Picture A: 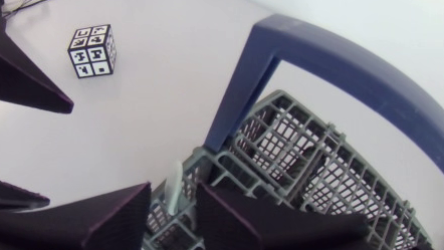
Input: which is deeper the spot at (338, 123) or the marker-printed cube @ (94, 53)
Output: the spot at (338, 123)
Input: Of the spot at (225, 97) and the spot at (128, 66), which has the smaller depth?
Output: the spot at (225, 97)
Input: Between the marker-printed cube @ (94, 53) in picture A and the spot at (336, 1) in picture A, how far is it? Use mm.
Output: 505 mm
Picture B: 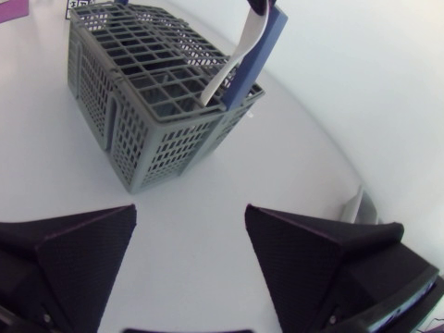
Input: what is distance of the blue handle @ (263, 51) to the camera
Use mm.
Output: 134 mm
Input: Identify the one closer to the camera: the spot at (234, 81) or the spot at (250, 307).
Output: the spot at (234, 81)
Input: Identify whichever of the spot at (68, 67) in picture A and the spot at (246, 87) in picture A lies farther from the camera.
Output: the spot at (68, 67) in picture A
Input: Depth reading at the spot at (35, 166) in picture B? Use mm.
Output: 162 mm
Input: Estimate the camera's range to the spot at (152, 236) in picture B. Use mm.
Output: 200 mm
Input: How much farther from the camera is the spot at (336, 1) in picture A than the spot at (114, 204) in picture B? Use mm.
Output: 223 mm
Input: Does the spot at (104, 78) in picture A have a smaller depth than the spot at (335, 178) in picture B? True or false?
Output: true
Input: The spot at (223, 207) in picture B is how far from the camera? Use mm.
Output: 263 mm
